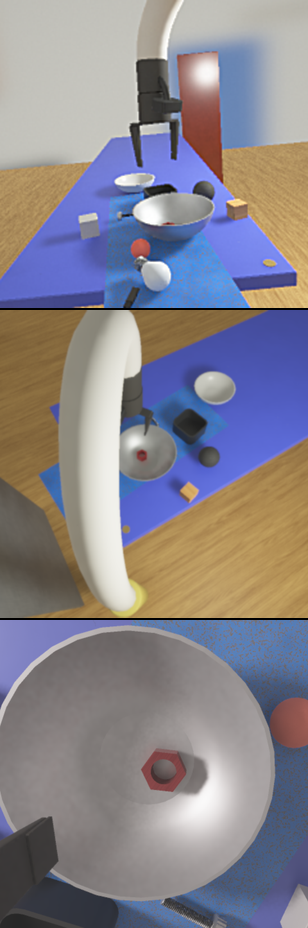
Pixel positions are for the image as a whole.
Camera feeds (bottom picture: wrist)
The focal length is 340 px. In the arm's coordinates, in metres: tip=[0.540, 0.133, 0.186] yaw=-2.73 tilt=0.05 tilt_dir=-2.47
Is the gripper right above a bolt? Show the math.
Bolt: at (194, 914)
Spot straight below the gripper: (191, 752)
Offset right in the image ≈ -0.004 m
Offset up in the image ≈ -0.151 m
Image right, in the arm's axes = (cos(yaw), sin(yaw)) = (cos(-2.73), sin(-2.73)) = (-0.916, -0.400)
Image up, in the arm's axes = (-sin(yaw), cos(yaw)) = (0.400, -0.916)
Move = offset right · image right + offset up · image up = -0.004 · (-0.916, -0.400) + (-0.151) · (0.400, -0.916) = (-0.057, 0.140) m
Goal = tip + move = (0.540, 0.133) + (-0.057, 0.140) = (0.483, 0.273) m
Distance to move = √((-0.057)² + 0.140²) = 0.151 m
Lined up (within 0.02 m)? 0.151 ≥ 0.02, so no
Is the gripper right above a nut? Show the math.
Nut: at (158, 781)
Spot straight below the gripper: (191, 752)
Offset right in the image ≈ -0.029 m
Offset up in the image ≈ -0.021 m
Image right, in the arm's axes = (cos(yaw), sin(yaw)) = (cos(-2.73), sin(-2.73)) = (-0.916, -0.400)
Image up, in the arm's axes = (-sin(yaw), cos(yaw)) = (0.400, -0.916)
Move = offset right · image right + offset up · image up = -0.029 · (-0.916, -0.400) + (-0.021) · (0.400, -0.916) = (0.018, 0.031) m
Goal = tip + move = (0.540, 0.133) + (0.018, 0.031) = (0.558, 0.164) m
Distance to move = √(0.018² + 0.031²) = 0.036 m
Lined up (within 0.02 m)? 0.036 ≥ 0.02, so no
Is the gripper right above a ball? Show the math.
Ball: at (295, 723)
Spot straight below the gripper: (191, 752)
Offset right in the image ≈ 0.079 m
Offset up in the image ≈ 0.026 m
Image right, in the arm's axes = (cos(yaw), sin(yaw)) = (cos(-2.73), sin(-2.73)) = (-0.916, -0.400)
Image up, in the arm's axes = (-sin(yaw), cos(yaw)) = (0.400, -0.916)
Move = offset right · image right + offset up · image up = 0.079 · (-0.916, -0.400) + 0.026 · (0.400, -0.916) = (-0.062, -0.055) m
Goal = tip + move = (0.540, 0.133) + (-0.062, -0.055) = (0.478, 0.078) m
Distance to move = √((-0.062)² + (-0.055)²) = 0.083 m
Lined up (within 0.02 m)? 0.083 ≥ 0.02, so no
